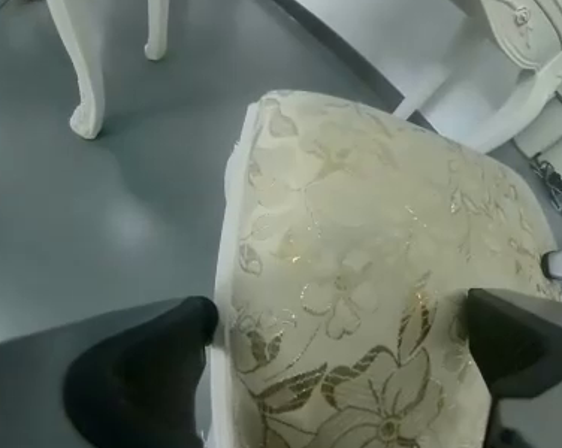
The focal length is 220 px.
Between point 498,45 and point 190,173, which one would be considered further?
point 190,173

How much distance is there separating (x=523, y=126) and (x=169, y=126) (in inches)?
35.46

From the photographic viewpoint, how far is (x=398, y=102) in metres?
0.84

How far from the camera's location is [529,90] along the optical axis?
224 mm

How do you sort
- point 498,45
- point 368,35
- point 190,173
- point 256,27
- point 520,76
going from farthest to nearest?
point 256,27
point 368,35
point 190,173
point 520,76
point 498,45

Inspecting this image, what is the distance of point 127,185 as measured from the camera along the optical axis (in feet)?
1.69

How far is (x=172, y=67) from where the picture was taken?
670 millimetres

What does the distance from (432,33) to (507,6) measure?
0.69 metres

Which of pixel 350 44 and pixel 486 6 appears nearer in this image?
pixel 486 6

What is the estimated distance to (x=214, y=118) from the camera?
0.64 meters

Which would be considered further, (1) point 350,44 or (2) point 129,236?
(1) point 350,44

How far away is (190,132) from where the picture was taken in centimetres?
60.0

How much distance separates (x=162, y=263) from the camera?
18.82 inches

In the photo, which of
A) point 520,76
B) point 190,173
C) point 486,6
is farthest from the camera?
point 190,173

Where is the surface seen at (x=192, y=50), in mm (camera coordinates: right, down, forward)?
(-383, -650, 727)

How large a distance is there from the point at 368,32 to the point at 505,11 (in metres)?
0.88

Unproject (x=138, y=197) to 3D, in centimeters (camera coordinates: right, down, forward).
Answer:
(-33.7, -5.2, 51.1)

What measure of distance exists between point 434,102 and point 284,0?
1123 millimetres

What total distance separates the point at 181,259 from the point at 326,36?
123.8 centimetres

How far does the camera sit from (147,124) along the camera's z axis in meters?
0.58

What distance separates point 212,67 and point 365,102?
65.9 centimetres

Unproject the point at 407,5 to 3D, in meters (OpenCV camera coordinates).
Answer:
(0.475, -0.910, 0.569)

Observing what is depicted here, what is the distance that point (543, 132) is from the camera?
1.20 metres
